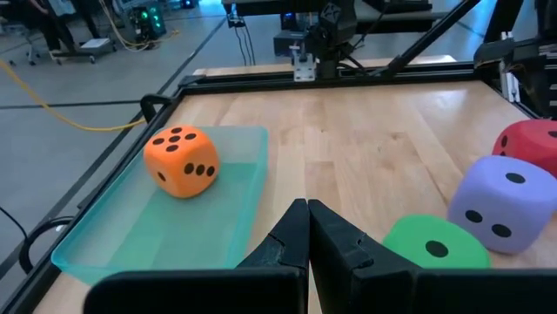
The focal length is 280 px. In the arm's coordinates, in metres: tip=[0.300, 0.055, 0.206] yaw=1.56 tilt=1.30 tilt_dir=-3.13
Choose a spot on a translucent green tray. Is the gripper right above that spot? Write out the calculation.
Translucent green tray: pixel (144, 230)
Spot straight below the gripper: below the image
Error right in the image ~ -0.212 m
Error up in the image ~ 0.172 m
Image right, in the arm's axes = (cos(yaw), sin(yaw)) = (cos(1.56), sin(1.56)) = (0.011, 1.000)
Image up, in the arm's axes = (-sin(yaw), cos(yaw)) = (-1.000, 0.011)
Move = error right * image right + error up * image up = -0.212 * (0.011, 1.000) + 0.172 * (-1.000, 0.011) = (-0.174, -0.210) m
New position = tip + move = (0.300, 0.055) + (-0.174, -0.210) = (0.126, -0.155) m
Length of the move = sqrt((-0.174)**2 + (-0.210)**2) = 0.273 m
Lined up (within 0.02 m)? 0.273 >= 0.02, so no
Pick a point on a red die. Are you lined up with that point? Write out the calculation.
Red die: pixel (526, 140)
Spot straight below the gripper: below the image
Error right in the image ~ 0.274 m
Error up in the image ~ 0.208 m
Image right, in the arm's axes = (cos(yaw), sin(yaw)) = (cos(1.56), sin(1.56)) = (0.011, 1.000)
Image up, in the arm's axes = (-sin(yaw), cos(yaw)) = (-1.000, 0.011)
Move = error right * image right + error up * image up = 0.274 * (0.011, 1.000) + 0.208 * (-1.000, 0.011) = (-0.205, 0.276) m
New position = tip + move = (0.300, 0.055) + (-0.205, 0.276) = (0.095, 0.331) m
Length of the move = sqrt((-0.205)**2 + 0.276**2) = 0.344 m
Lined up (within 0.02 m)? 0.344 >= 0.02, so no
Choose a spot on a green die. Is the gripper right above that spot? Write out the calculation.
Green die: pixel (428, 240)
Spot straight below the gripper: below the image
Error right in the image ~ 0.103 m
Error up in the image ~ 0.075 m
Image right, in the arm's axes = (cos(yaw), sin(yaw)) = (cos(1.56), sin(1.56)) = (0.011, 1.000)
Image up, in the arm's axes = (-sin(yaw), cos(yaw)) = (-1.000, 0.011)
Move = error right * image right + error up * image up = 0.103 * (0.011, 1.000) + 0.075 * (-1.000, 0.011) = (-0.074, 0.104) m
New position = tip + move = (0.300, 0.055) + (-0.074, 0.104) = (0.226, 0.159) m
Length of the move = sqrt((-0.074)**2 + 0.104**2) = 0.128 m
Lined up (within 0.02 m)? 0.128 >= 0.02, so no
